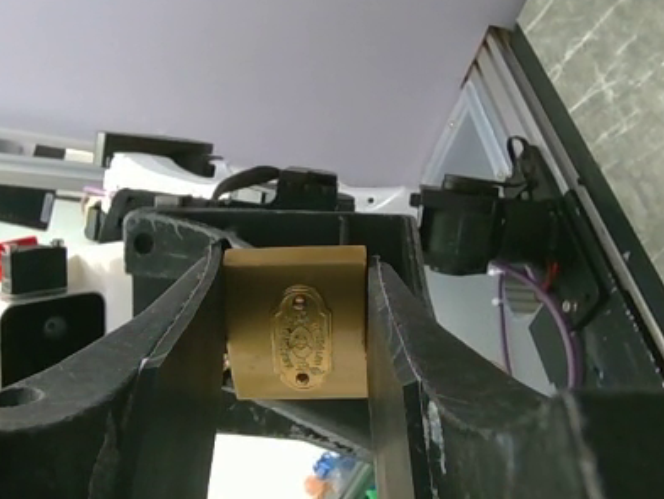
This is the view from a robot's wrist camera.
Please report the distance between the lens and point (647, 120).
Roughly 53.2 cm.
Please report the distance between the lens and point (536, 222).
Roughly 62.1 cm.
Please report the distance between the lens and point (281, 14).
Roughly 76.5 cm.
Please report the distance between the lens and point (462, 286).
Roughly 82.8 cm.
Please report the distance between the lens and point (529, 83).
Roughly 71.6 cm.
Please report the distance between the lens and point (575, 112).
Roughly 63.0 cm.
